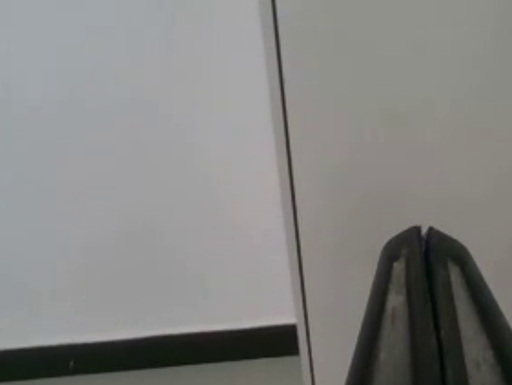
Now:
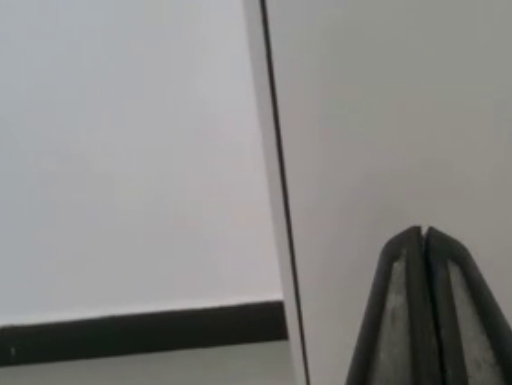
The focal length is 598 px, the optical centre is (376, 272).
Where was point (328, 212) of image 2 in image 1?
[334, 281]
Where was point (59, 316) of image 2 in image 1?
[111, 336]
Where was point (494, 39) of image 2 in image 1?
[444, 176]
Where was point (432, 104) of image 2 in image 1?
[404, 215]
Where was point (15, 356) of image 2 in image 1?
[74, 368]
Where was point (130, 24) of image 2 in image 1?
[182, 121]
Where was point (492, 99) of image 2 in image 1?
[445, 210]
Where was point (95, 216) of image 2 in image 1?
[146, 259]
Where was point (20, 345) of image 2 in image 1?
[79, 359]
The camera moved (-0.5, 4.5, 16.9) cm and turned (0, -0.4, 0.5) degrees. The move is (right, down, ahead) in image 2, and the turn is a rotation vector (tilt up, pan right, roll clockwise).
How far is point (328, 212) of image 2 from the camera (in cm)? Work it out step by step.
Same point in image 1: (334, 281)
Lens distortion: small
With the camera's turn undone = (334, 281) rotated by (0, 0.4, -0.5) degrees = (338, 281)
Parallax in y = 281 - 212 = 69 px
Pixels from centre = 281 - 272 = 9 px
Depth = (focal length × move down - pixels from centre × move ahead) / parallax = (598 × 4.5 - 9 × 16.9) / 69 = (2691 - 152.1) / 69 = 2538.9 / 69 = 36.8 cm
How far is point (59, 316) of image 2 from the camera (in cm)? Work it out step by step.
Same point in image 1: (111, 336)
Lens distortion: small
With the camera's turn undone = (111, 336) rotated by (0, 0.4, -0.5) degrees = (117, 338)
Parallax in x = 117 - 59 = 58 px
Pixels from centre = 117 - 376 = -259 px
Depth = (focal length × move right - pixels from centre × move ahead) / parallax = (598 × (-0.5) - (-259) × 16.9) / 58 = (-299 - (-4377.1)) / 58 = 4078.1 / 58 = 70.3 cm
